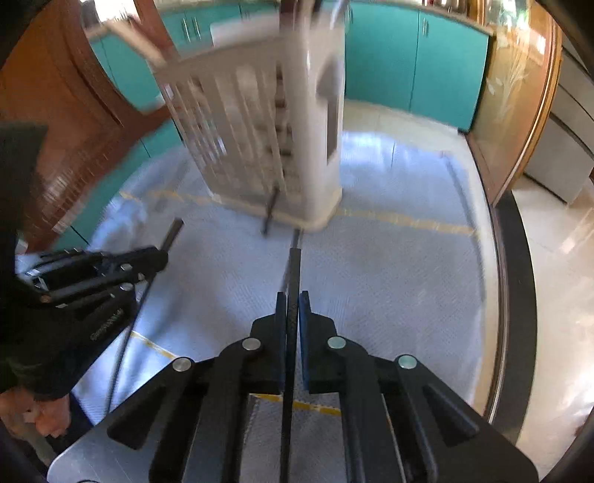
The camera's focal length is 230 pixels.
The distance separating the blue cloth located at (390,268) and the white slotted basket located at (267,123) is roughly 14 cm.
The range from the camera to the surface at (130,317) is 9 cm.
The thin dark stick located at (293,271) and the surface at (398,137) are 119 cm apart.
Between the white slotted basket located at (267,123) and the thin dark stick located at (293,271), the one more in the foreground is the white slotted basket.
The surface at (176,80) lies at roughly 12 cm from the camera.
